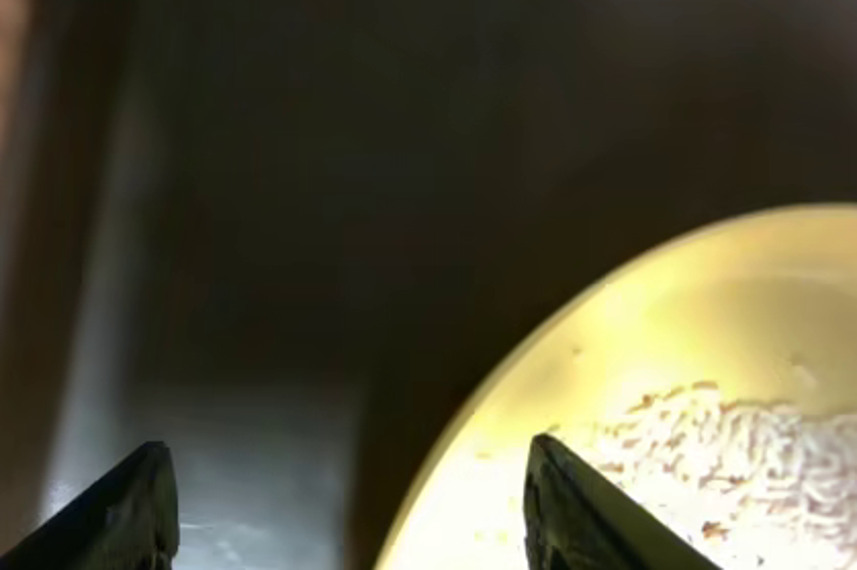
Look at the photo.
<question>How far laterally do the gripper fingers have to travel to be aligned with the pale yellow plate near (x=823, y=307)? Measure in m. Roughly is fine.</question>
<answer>0.10 m right.</answer>
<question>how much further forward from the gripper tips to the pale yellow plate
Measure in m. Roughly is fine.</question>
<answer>0.05 m.</answer>
